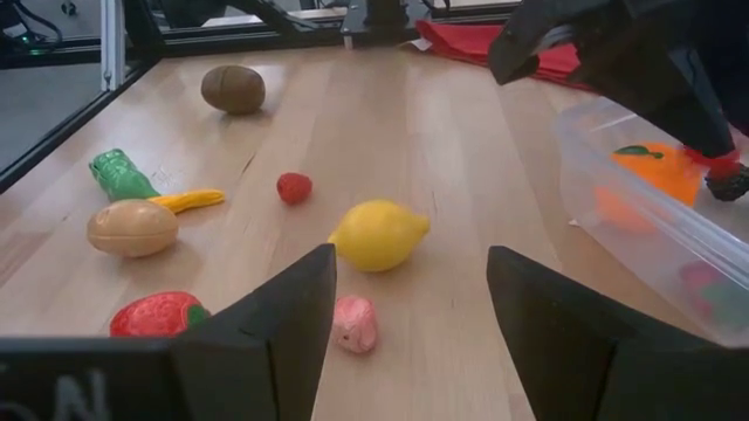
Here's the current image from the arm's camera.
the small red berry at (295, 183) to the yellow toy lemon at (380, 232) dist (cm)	10.3
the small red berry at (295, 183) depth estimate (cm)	29.5
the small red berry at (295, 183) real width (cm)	2.5
